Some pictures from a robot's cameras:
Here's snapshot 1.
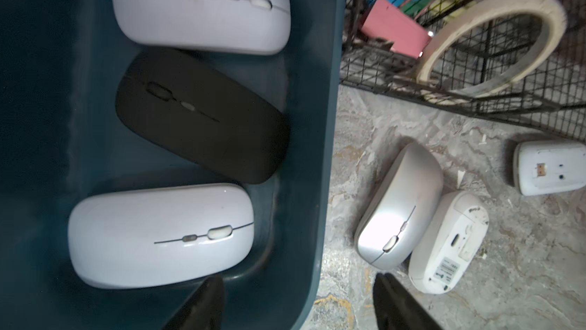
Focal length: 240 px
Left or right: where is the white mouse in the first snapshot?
left
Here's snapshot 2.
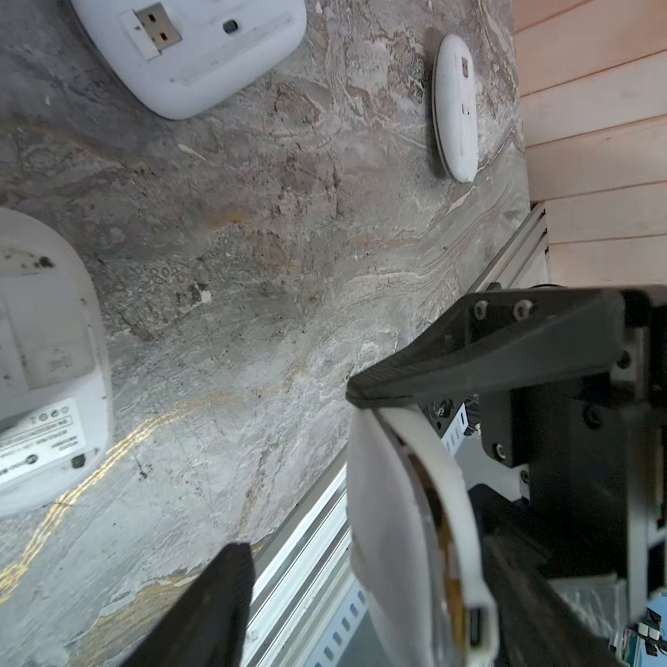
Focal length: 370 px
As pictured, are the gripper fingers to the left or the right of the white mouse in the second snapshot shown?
left
